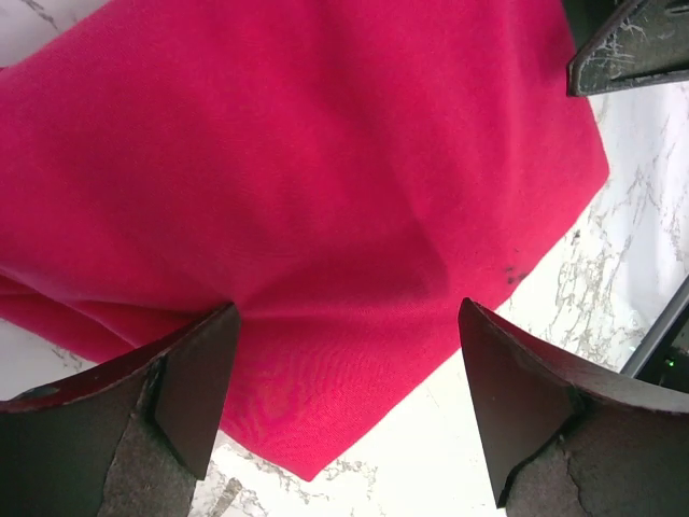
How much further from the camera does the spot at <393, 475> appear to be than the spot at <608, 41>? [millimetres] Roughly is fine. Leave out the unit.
113
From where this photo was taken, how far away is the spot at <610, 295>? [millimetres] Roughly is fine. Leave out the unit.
377
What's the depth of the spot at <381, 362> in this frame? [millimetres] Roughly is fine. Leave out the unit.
171
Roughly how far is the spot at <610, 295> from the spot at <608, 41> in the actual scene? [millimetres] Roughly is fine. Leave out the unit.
295
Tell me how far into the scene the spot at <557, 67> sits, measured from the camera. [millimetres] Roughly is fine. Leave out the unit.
164
